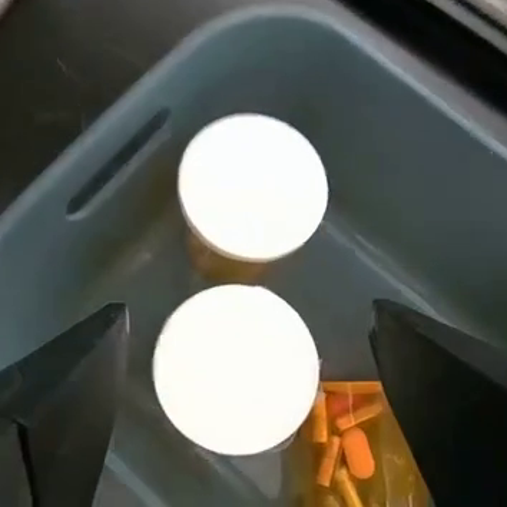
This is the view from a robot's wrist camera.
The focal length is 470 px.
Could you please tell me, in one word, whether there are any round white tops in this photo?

Yes

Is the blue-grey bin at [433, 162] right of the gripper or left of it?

right

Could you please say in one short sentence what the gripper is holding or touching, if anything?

The gripper doesn't appear to be holding anything.

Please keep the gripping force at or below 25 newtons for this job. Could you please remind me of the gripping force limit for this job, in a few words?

25 newtons

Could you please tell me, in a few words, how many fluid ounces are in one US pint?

16 fluid ounces

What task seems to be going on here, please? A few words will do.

Handling containers in a bin

